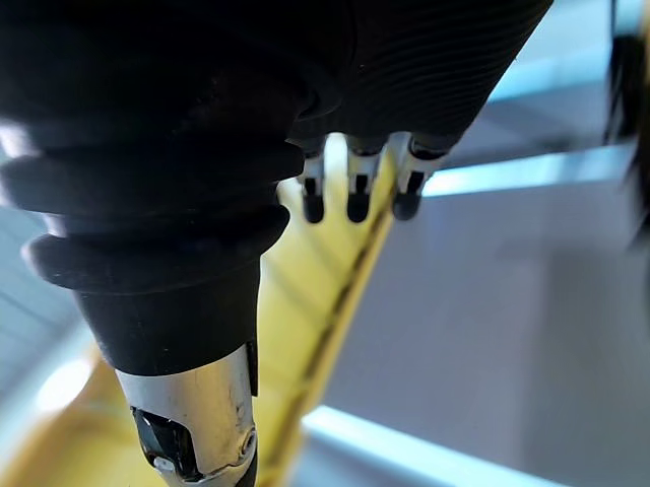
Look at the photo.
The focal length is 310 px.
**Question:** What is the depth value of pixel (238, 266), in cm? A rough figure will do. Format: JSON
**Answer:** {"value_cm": 7}

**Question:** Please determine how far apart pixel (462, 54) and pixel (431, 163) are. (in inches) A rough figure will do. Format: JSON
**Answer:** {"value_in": 3}

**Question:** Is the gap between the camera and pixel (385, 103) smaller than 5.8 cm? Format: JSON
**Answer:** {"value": false}

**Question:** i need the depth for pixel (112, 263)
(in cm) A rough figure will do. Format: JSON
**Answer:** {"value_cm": 5}

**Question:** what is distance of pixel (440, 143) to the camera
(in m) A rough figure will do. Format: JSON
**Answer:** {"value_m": 0.11}

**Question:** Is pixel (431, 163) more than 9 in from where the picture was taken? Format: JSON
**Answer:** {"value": false}

